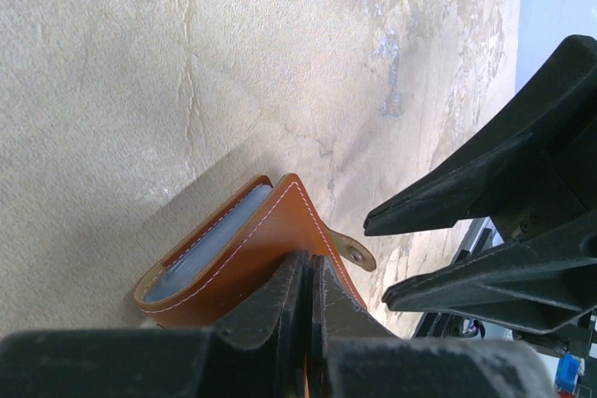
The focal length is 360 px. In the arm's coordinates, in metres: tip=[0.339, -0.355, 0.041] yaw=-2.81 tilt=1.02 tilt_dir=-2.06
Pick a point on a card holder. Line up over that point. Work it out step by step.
Card holder: pixel (265, 224)
Spot straight below the gripper: (257, 243)
Error right in the image ~ -0.019 m (as if seen from straight overhead; perspective puts the point's pixel right of the landing spot)
Error up in the image ~ 0.019 m
Image right, in the arm's axes = (cos(yaw), sin(yaw)) = (cos(-2.81), sin(-2.81)) = (-0.946, -0.326)
Image up, in the arm's axes = (-sin(yaw), cos(yaw)) = (0.326, -0.946)
Move = error right * image right + error up * image up = -0.019 * (-0.946, -0.326) + 0.019 * (0.326, -0.946) = (0.024, -0.012) m
Target = tip + move = (0.339, -0.355) + (0.024, -0.012) = (0.363, -0.367) m
Distance to move = sqrt(0.024**2 + (-0.012)**2) = 0.027 m
Lined up before the move (within 0.02 m)? 0.027 >= 0.02, so no
